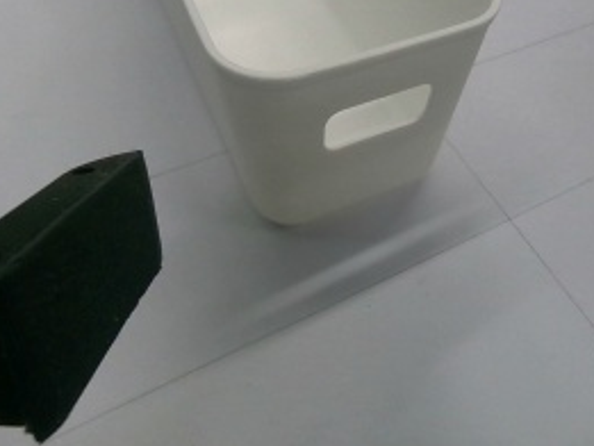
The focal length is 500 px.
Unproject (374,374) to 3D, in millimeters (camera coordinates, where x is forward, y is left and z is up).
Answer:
(185, -29, -57)

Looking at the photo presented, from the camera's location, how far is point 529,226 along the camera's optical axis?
8.41 inches

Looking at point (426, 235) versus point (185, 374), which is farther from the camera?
point (426, 235)

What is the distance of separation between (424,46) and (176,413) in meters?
0.15

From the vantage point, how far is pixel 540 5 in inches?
11.56

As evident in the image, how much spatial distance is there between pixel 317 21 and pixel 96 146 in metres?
0.14

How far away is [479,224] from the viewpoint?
21.6 cm

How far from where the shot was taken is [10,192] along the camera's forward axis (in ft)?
0.78

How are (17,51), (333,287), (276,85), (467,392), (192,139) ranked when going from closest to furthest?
(276,85) → (467,392) → (333,287) → (192,139) → (17,51)

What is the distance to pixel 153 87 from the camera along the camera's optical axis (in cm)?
26.8

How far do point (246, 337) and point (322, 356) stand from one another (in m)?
0.03

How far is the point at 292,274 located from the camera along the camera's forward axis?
0.21m

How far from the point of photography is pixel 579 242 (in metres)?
0.21

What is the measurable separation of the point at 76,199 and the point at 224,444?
0.423ft

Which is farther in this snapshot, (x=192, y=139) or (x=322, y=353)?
(x=192, y=139)

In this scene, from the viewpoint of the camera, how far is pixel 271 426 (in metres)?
0.18

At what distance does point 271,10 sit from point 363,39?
0.215 ft

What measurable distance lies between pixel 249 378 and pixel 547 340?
0.12m

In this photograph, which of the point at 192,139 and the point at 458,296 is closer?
the point at 458,296

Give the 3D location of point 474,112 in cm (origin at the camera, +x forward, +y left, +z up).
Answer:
(25.0, -9.4, 5.8)

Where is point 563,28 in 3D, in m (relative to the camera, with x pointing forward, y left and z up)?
(0.282, -0.164, 0.120)

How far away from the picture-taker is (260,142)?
0.17 metres

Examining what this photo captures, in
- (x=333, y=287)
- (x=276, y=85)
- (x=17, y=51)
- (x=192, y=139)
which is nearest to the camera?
(x=276, y=85)
